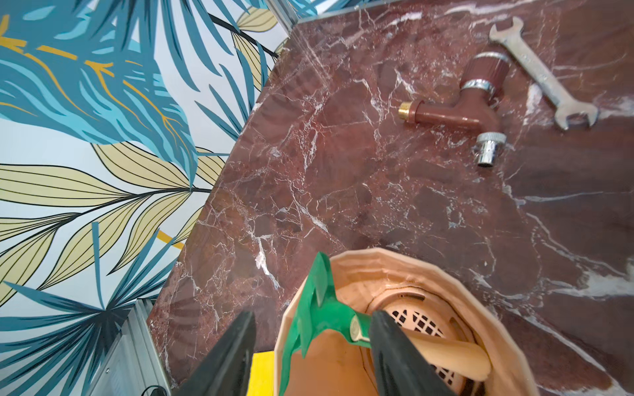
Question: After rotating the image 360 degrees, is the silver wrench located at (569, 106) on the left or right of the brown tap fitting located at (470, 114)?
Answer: right

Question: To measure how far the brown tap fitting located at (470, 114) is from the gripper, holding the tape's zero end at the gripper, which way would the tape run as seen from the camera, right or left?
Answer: right

